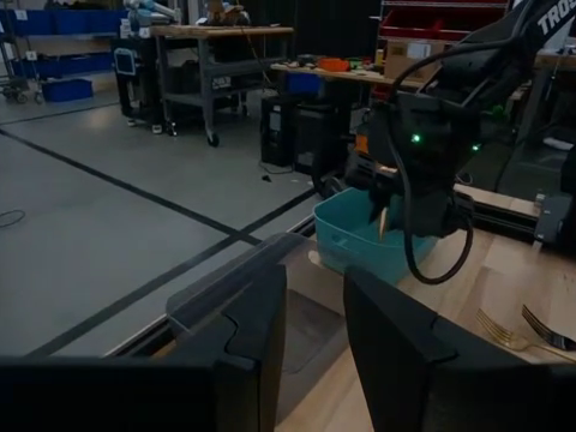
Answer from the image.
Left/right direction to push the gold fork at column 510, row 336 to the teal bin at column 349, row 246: left.
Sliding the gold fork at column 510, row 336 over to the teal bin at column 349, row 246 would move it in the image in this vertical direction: up.
